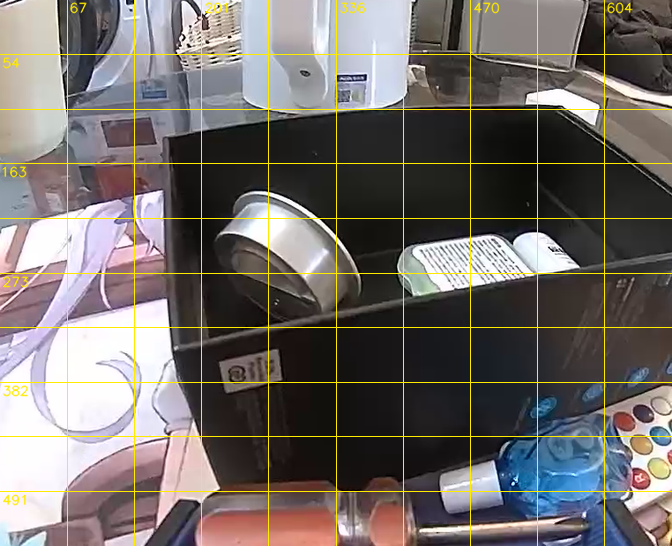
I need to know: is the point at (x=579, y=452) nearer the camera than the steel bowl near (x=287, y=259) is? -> yes
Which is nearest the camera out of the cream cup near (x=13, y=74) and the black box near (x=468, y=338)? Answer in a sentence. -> The black box is the nearer one.
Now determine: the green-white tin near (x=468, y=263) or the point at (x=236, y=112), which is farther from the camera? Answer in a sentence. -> The point at (x=236, y=112) lies farther out.
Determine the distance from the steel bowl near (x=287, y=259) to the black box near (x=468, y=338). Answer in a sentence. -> The distance is about 7.1 cm.
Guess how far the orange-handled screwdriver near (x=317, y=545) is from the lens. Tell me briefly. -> 9.3 cm.
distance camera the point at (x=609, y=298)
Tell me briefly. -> Depth: 13.2 cm.
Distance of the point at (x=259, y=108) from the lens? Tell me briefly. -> Approximately 43.2 cm.
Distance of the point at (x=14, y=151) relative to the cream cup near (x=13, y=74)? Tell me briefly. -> About 6.5 cm, straight-line.
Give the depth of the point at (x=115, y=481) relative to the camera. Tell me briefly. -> Around 15.8 cm.
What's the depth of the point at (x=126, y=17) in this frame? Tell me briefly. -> Maybe 110.2 cm.
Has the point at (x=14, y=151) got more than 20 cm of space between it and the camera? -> yes
